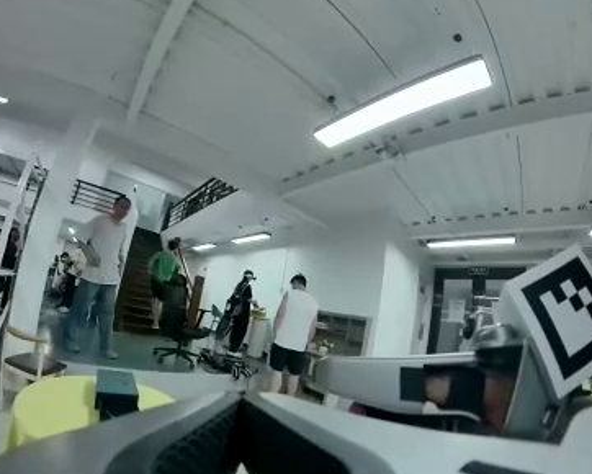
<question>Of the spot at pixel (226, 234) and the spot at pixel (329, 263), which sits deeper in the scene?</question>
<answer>spot at pixel (226, 234)</answer>
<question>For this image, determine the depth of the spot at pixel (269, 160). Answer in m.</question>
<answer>2.77</answer>
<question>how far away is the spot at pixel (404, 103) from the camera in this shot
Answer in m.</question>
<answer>1.37</answer>
